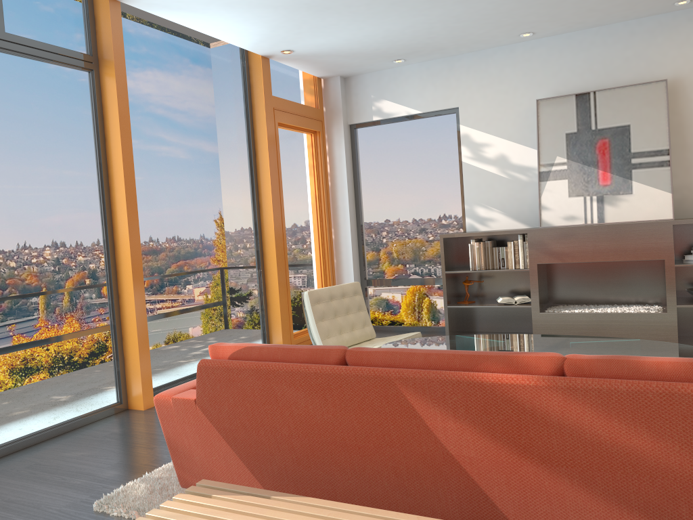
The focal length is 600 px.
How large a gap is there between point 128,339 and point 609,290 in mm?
4247

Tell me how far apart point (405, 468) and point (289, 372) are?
1.75 feet

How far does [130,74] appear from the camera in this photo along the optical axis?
16.1ft

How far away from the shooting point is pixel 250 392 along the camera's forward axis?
233cm

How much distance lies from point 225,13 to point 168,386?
125 inches

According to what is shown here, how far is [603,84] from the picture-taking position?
6079 mm

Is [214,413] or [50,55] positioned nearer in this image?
[214,413]

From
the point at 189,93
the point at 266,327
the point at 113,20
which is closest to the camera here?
the point at 113,20

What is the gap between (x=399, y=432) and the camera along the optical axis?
2.07 metres

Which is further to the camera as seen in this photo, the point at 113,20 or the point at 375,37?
the point at 375,37

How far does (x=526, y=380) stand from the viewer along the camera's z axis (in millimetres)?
1830

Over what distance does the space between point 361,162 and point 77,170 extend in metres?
3.77

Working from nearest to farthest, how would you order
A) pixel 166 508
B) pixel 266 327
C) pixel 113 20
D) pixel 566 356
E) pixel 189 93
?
pixel 566 356, pixel 166 508, pixel 113 20, pixel 189 93, pixel 266 327

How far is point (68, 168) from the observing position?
4.36 meters

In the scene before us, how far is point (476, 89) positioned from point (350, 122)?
1.59 m

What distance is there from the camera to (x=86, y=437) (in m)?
4.09

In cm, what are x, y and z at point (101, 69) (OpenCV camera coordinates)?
(-187, -142, 459)

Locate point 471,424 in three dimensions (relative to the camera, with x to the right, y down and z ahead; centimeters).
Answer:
(40, 55, 194)

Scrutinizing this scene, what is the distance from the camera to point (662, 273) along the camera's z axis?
5360 mm

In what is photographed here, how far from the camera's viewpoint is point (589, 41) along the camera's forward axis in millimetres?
6110

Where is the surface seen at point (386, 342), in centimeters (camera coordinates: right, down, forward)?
(31, 67, 461)

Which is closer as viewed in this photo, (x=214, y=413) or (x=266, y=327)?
(x=214, y=413)

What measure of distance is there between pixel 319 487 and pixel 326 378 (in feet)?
1.57
